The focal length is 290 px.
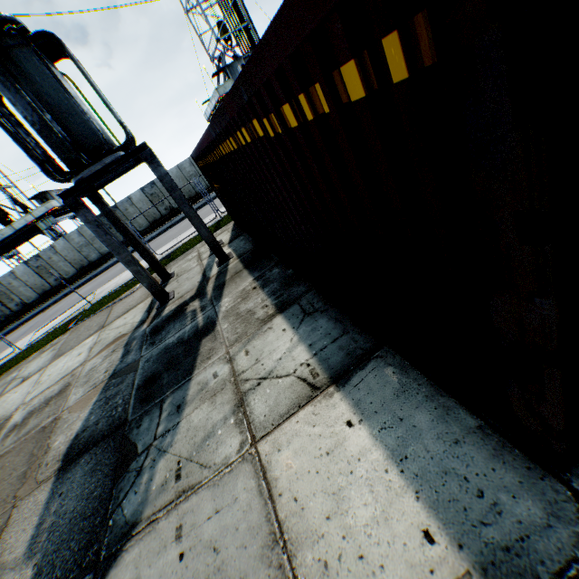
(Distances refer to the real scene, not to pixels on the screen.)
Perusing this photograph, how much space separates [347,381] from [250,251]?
5915 mm

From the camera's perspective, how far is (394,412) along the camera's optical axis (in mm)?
2719

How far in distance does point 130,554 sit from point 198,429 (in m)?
1.29

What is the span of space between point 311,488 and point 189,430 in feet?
6.72

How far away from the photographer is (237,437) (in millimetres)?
3408

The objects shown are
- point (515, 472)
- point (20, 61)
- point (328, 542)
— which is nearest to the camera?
point (515, 472)

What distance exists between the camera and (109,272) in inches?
835

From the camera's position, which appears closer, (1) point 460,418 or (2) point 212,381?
(1) point 460,418

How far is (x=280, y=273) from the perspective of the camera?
625 cm

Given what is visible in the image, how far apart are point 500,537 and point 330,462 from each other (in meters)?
1.27

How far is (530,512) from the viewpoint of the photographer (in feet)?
5.95

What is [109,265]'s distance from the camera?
23.1m

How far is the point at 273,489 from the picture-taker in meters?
2.72

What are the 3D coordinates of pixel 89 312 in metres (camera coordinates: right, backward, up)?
(-8.90, -12.85, -1.02)

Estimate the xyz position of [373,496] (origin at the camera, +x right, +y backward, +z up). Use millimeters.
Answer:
(662, -2289, -1635)

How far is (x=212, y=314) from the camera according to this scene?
6387mm

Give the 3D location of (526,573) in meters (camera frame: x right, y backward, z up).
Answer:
(1.35, -1.64, -1.61)

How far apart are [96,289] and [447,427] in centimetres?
2093

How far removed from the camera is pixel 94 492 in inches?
153

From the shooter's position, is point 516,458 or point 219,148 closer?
point 516,458

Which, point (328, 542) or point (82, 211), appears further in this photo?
point (82, 211)

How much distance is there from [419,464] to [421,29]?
2.70 meters

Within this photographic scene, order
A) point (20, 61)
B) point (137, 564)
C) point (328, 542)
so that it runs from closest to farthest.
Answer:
point (328, 542)
point (137, 564)
point (20, 61)
